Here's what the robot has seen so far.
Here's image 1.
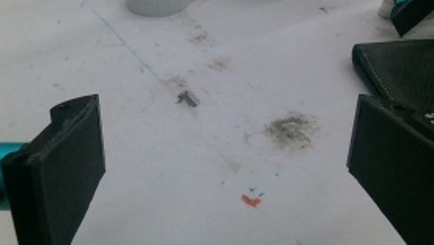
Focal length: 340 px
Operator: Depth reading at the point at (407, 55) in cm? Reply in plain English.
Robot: Approximately 23.6 cm.
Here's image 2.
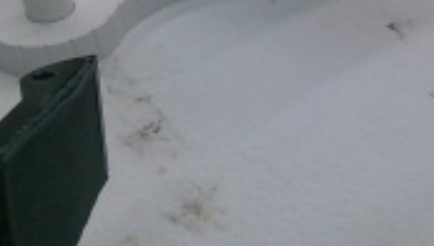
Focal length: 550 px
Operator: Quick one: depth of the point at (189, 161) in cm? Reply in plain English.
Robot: About 19.1 cm from the camera.
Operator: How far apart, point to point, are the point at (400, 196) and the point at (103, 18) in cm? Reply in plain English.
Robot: Just about 13.6 cm.
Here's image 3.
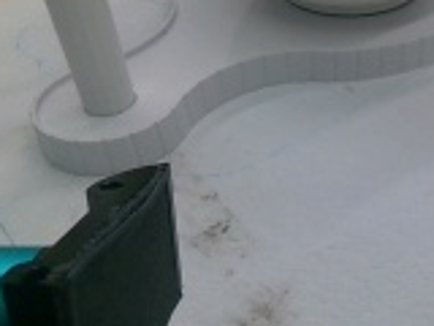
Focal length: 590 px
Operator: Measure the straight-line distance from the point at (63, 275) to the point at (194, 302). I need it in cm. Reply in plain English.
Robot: I'd say 11.2 cm.
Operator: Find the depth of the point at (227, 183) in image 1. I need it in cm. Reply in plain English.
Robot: Its depth is about 17.5 cm.
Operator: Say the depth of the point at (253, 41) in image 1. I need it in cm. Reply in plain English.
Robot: 26.9 cm.
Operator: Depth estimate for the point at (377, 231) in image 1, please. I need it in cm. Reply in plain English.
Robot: The depth is 15.9 cm.
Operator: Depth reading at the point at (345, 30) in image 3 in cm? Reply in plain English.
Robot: Looks like 26.9 cm.
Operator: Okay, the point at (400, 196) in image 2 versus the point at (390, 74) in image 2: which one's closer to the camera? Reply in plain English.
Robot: Pretty sure it's the point at (400, 196) in image 2.
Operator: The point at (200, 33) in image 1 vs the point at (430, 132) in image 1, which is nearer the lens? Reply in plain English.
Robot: The nearer one is the point at (430, 132) in image 1.
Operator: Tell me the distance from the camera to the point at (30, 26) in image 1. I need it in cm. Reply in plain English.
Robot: The camera is 28.1 cm from the point at (30, 26) in image 1.
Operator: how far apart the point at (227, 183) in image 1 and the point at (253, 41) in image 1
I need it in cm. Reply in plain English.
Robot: Looks like 13.5 cm.
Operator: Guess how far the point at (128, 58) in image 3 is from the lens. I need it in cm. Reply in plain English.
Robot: Somewhere near 27.4 cm.
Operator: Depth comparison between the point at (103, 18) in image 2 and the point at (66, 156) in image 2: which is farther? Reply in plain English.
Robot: The point at (103, 18) in image 2, by depth.
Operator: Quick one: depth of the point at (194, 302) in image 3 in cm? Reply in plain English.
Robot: That's 18.1 cm.
